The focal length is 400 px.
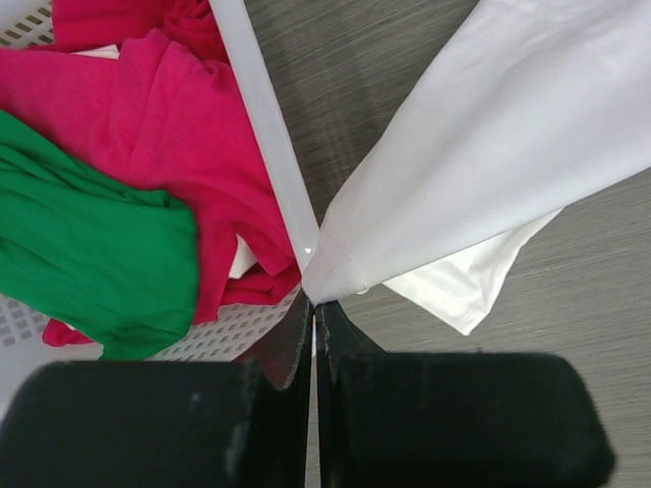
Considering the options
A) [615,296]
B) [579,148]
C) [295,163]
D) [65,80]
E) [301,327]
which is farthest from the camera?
[615,296]

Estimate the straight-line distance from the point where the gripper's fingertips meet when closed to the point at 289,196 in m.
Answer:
0.08

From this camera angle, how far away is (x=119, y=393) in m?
0.03

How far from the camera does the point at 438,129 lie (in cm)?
23.5

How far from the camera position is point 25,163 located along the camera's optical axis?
0.24 metres

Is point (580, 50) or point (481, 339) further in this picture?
point (481, 339)

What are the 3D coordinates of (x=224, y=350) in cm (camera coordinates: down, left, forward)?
(6.7, 6.6, 25.6)

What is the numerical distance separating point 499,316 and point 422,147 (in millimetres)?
145

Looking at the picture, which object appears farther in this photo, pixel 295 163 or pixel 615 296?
pixel 615 296

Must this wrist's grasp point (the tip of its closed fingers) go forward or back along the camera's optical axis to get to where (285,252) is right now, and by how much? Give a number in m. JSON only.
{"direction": "forward", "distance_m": 0.128}

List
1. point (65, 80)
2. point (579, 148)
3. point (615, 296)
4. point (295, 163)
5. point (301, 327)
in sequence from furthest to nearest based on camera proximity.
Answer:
point (615, 296) > point (65, 80) > point (579, 148) > point (295, 163) > point (301, 327)

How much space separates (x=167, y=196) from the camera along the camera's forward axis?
0.801ft

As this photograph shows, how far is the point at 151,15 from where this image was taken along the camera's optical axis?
23.8 cm

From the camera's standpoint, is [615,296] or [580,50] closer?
[580,50]

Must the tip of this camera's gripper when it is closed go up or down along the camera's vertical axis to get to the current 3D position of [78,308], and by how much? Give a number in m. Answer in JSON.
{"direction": "down", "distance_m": 0.032}

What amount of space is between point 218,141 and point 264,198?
1.68 inches

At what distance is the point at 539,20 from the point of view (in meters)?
0.23

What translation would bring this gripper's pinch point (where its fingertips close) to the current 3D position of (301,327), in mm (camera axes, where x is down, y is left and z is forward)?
(2, 3, -48)

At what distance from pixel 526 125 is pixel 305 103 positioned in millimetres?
156

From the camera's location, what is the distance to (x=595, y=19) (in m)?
0.23

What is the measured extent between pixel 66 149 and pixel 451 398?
0.971 feet

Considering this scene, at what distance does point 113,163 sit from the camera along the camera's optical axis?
247 mm

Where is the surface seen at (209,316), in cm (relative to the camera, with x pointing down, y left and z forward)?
(5.3, 8.8, 29.9)

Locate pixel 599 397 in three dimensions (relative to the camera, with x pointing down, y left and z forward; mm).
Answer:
(109, -198, 286)

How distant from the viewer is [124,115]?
0.24m

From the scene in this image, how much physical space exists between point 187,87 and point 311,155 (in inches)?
4.38

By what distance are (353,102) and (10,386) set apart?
0.37m
